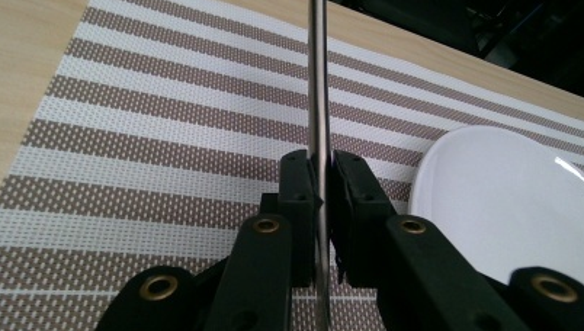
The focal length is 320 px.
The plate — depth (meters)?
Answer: 0.175 meters
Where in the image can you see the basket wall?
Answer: Can't see any basket wall
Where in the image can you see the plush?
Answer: Plush not visible
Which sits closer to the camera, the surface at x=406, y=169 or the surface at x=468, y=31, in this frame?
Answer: The surface at x=406, y=169
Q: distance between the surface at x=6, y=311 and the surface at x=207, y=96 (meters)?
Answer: 0.100 meters
